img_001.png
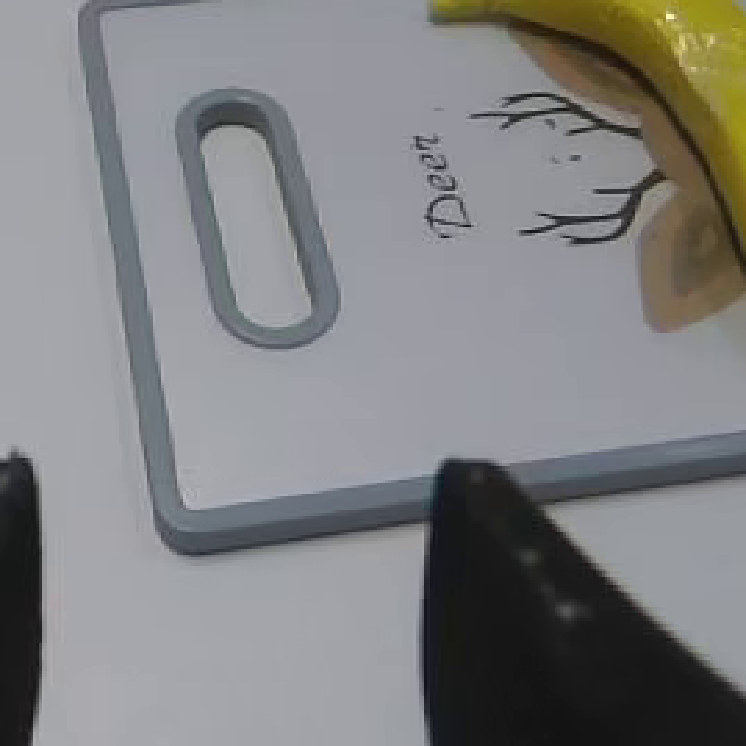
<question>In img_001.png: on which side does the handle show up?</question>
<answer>Left.</answer>
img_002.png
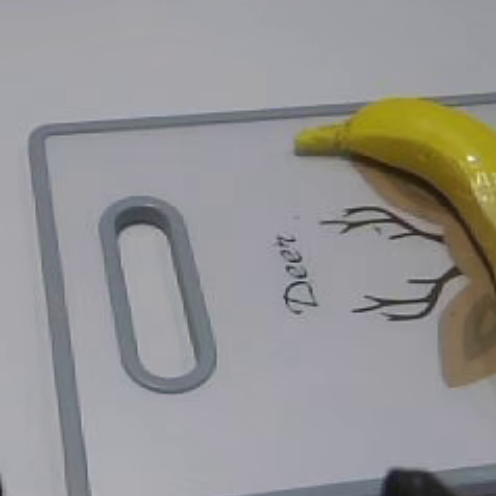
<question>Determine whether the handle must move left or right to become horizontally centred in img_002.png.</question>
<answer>Right.</answer>
